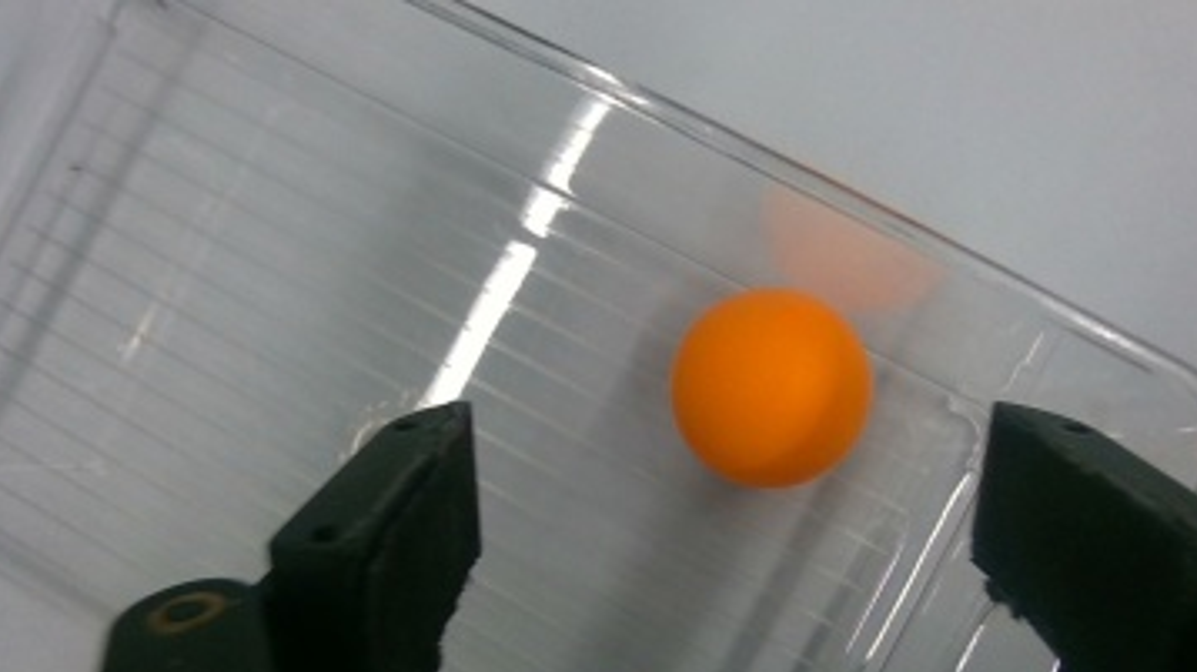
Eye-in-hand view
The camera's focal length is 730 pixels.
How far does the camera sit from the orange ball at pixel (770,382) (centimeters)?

Roughly 13.0 cm.

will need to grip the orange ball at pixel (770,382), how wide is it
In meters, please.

Roughly 0.037 m.

